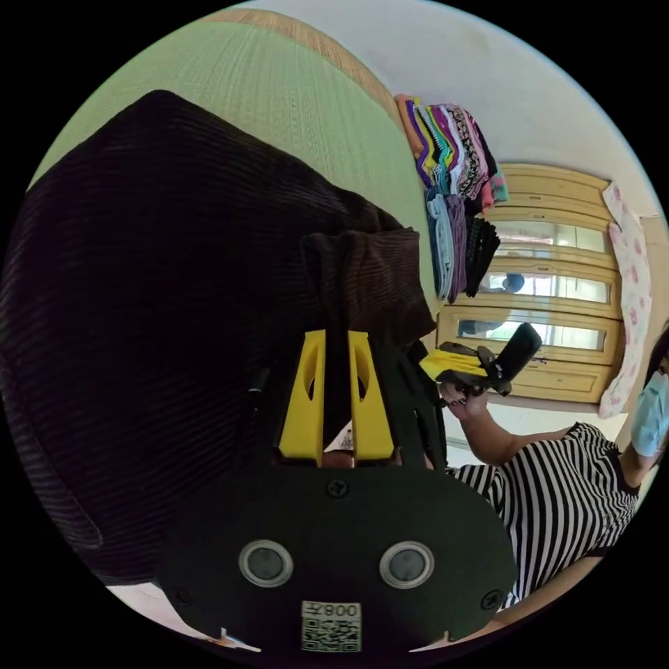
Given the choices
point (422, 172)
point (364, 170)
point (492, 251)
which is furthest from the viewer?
point (492, 251)

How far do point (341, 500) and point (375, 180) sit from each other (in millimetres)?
475

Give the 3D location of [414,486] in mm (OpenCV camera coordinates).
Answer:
(23, 43, 46)

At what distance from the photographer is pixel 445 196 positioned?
0.582 meters

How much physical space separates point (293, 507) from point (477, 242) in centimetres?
135.5

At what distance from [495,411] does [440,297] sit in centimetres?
157.8

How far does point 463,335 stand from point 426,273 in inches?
49.95

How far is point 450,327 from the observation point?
1.630m

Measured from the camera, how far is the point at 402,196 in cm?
43.9

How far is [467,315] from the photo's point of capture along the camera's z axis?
4.913 feet

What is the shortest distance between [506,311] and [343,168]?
176.3 centimetres

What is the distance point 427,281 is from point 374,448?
0.724 m

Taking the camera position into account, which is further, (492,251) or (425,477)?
(492,251)

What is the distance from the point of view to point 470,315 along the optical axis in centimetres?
148.3

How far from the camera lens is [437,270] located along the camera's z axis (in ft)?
2.400

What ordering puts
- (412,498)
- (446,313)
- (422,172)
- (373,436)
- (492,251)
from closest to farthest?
(412,498) → (373,436) → (422,172) → (492,251) → (446,313)

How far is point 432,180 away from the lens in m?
0.644

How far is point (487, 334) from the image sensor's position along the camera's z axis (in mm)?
1448

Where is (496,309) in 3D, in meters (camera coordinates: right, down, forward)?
(1.355, -0.274, 1.328)

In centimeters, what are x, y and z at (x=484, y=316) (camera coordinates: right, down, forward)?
(127.9, -21.9, 141.0)

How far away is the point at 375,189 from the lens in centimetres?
32.3

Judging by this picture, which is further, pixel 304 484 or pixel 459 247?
pixel 459 247

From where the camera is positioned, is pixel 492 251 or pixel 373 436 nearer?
pixel 373 436
